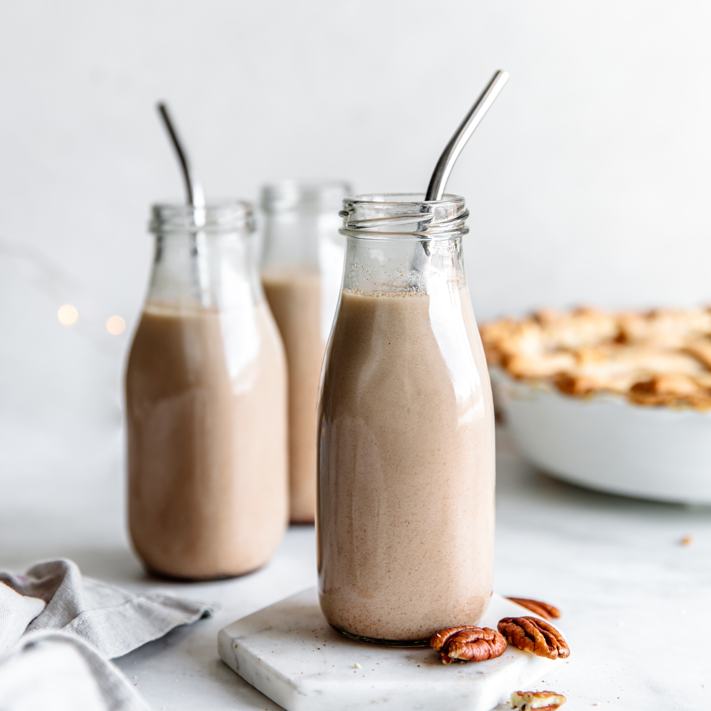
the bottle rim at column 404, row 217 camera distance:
412 millimetres
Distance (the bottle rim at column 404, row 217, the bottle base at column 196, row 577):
195 millimetres
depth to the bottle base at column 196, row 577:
518 millimetres
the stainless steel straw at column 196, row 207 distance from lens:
504 millimetres
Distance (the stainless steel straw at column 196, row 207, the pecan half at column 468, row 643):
209 millimetres
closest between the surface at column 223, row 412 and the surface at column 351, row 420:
the surface at column 351, row 420
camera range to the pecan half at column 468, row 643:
418 millimetres
